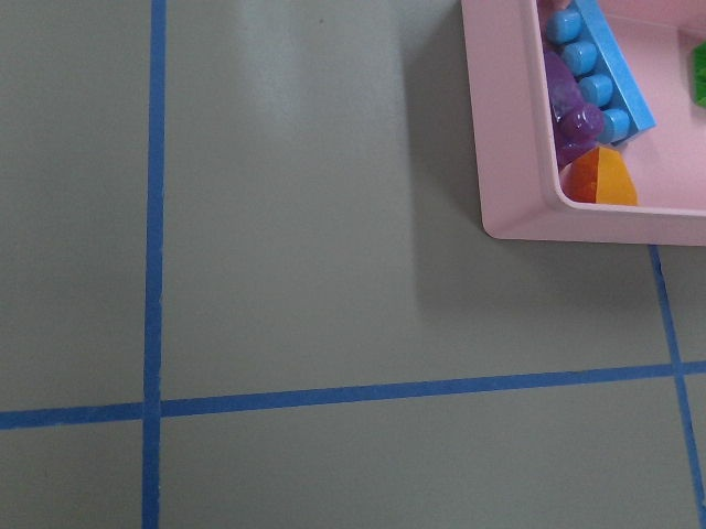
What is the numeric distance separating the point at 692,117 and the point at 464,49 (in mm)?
233

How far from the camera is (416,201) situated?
15.13 inches

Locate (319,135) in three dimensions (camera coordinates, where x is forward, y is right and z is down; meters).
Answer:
(0.375, -0.025, -0.097)

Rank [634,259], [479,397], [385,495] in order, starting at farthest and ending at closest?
[634,259] → [479,397] → [385,495]

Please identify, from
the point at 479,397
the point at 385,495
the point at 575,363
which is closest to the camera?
the point at 385,495

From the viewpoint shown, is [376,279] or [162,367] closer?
[162,367]

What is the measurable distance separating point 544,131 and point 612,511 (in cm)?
27.7

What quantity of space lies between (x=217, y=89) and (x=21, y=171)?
136mm

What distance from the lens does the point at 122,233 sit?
1.070 ft

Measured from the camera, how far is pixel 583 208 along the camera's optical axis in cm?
29.9

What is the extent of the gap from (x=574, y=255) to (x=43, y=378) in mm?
381

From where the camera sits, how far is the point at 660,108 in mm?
469

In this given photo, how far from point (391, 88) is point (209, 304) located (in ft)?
0.707

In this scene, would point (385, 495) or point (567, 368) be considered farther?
point (567, 368)

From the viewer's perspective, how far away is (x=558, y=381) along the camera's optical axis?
38.3 cm

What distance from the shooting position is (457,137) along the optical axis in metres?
0.406

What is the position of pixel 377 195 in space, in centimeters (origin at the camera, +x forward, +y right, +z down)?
(37.7, 1.8, -5.3)

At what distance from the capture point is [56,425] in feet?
0.967

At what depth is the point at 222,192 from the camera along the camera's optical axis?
348mm

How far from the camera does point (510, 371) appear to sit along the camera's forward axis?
37.4 cm

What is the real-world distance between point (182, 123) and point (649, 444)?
0.417 metres

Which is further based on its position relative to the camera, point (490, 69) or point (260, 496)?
point (490, 69)

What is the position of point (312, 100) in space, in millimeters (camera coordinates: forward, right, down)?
(380, -30, -124)
